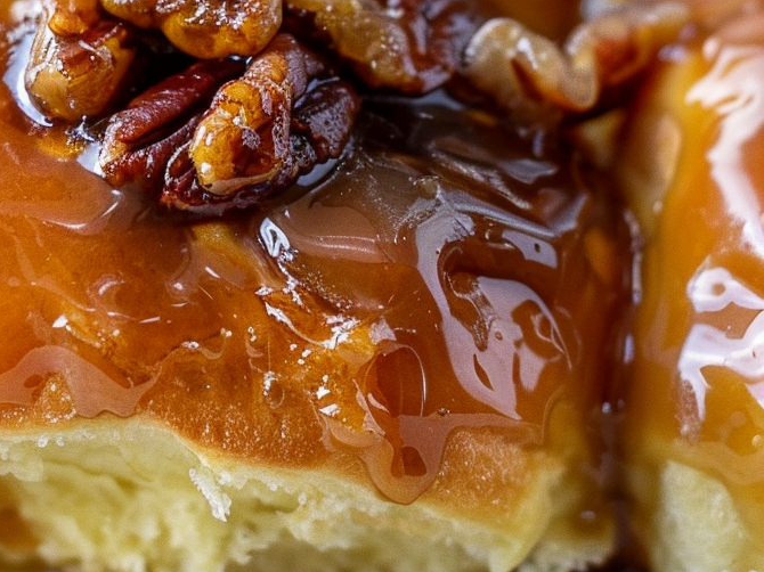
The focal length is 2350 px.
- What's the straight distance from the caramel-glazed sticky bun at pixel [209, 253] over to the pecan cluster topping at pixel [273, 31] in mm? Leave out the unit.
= 21
